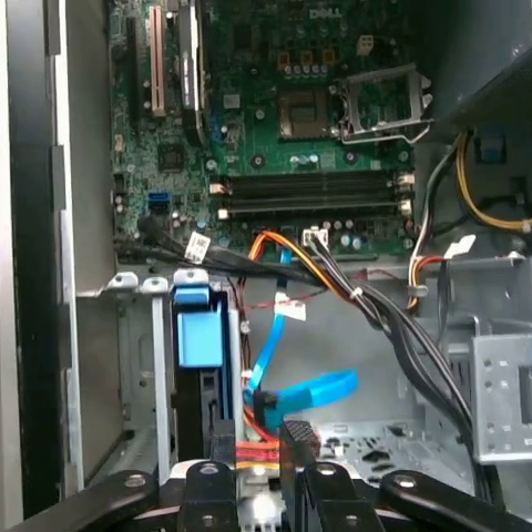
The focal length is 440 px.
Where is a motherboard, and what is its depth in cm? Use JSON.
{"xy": [265, 115], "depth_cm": 36.1}
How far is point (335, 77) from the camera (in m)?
0.357
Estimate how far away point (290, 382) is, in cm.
37.4
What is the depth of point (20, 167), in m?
0.205
